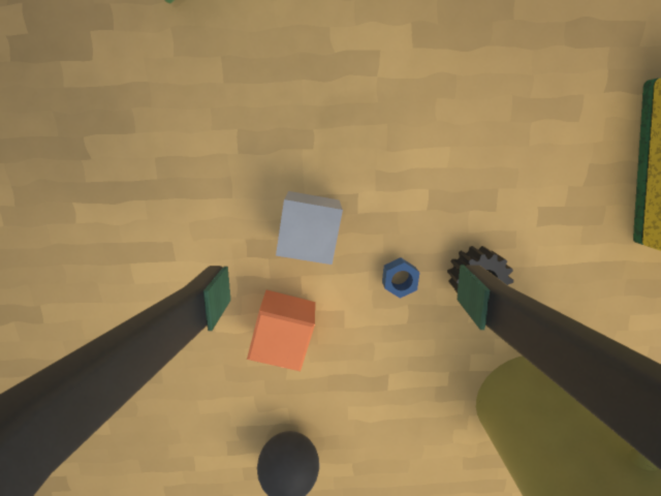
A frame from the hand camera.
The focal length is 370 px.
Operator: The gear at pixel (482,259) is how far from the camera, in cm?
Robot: 20.6
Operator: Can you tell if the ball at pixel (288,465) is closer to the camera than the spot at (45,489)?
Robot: Yes
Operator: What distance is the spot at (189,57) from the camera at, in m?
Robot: 0.186
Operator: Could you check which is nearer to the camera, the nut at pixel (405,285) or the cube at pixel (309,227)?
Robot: cube
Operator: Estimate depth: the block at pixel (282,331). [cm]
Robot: 19.9
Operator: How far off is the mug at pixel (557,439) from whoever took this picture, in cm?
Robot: 18.7
